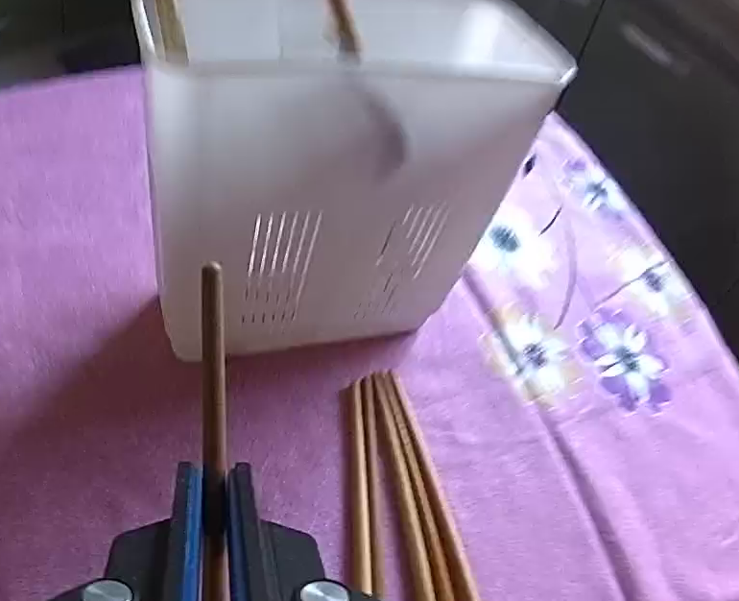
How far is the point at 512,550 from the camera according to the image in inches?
9.89

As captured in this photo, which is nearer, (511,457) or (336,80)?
(336,80)

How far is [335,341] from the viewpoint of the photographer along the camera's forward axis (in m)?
0.289

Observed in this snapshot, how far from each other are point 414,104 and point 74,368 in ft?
0.616

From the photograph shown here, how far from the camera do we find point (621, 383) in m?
0.331

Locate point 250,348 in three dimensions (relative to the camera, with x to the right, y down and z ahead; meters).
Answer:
(-0.055, 0.022, 0.269)

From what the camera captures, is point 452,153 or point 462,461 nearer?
point 452,153

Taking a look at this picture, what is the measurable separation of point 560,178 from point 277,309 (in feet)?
0.953

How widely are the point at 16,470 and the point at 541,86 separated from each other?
253 mm

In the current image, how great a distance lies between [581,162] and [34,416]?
43.8 centimetres

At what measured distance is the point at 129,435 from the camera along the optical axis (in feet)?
0.766

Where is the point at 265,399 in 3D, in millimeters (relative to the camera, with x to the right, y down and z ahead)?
(-47, 45, 263)

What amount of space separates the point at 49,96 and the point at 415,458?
13.51 inches

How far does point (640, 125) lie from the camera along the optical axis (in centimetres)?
83.1

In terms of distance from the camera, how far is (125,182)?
32.3 centimetres

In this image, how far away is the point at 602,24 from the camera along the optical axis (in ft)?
2.623

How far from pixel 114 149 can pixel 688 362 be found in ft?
1.322

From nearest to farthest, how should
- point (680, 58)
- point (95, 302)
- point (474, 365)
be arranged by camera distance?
point (95, 302)
point (474, 365)
point (680, 58)

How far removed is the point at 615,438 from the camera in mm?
307

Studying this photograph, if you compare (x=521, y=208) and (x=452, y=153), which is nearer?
(x=452, y=153)

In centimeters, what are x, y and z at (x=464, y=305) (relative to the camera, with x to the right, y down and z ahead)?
(5.4, 0.3, 33.1)

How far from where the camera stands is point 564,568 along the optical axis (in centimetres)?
25.2

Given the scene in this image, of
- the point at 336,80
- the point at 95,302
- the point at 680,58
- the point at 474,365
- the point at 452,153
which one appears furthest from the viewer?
the point at 680,58
